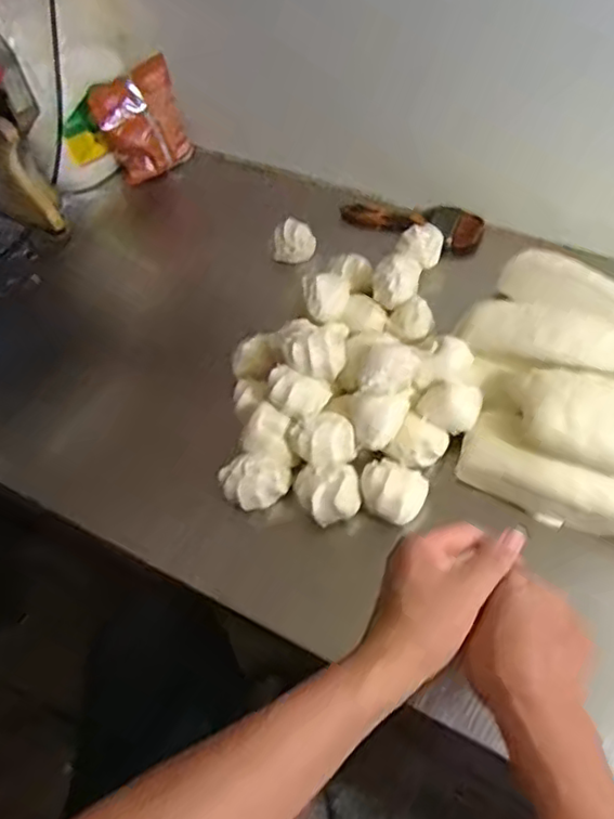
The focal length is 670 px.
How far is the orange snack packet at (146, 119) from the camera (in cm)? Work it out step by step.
Endpoints: (116, 78), (168, 173)
Actual size ≈ 16.4 cm
Apparent size = √((168 − 116)² + (173 − 78)²) = 108 px
Depth = focal length × actual size ÷ apparent size = 670 × 16.4 ÷ 108 = 101.7 cm
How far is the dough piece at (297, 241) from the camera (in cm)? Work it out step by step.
Endpoints: (292, 217), (292, 266)
Actual size ≈ 6.6 cm
Apparent size = 266 − 217 = 49 px
Depth = focal length × actual size ÷ apparent size = 670 × 6.6 ÷ 49 = 90.2 cm
